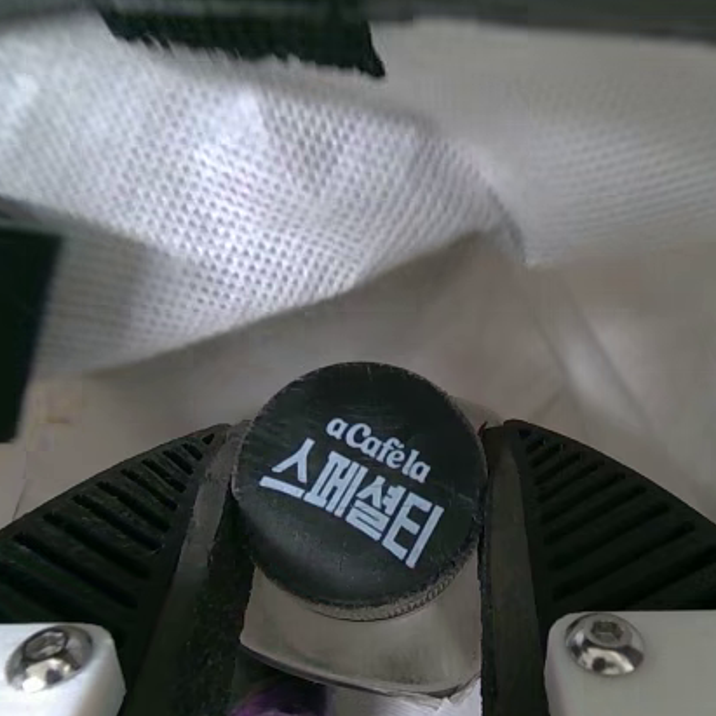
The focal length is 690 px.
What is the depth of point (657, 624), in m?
0.065
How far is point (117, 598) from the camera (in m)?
0.079
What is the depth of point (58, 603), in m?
0.076
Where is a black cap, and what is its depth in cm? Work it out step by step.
Position in the image: (359, 478)
Endpoints: (344, 617), (372, 363)
Size in the image = √((372 - 344)² + (617 - 363)²) = 256 px
Physical size ≈ 3.7 cm
Distance from the camera = focal length × physical size / size in the image = 690 × 3.7 / 256 = 10.0 cm
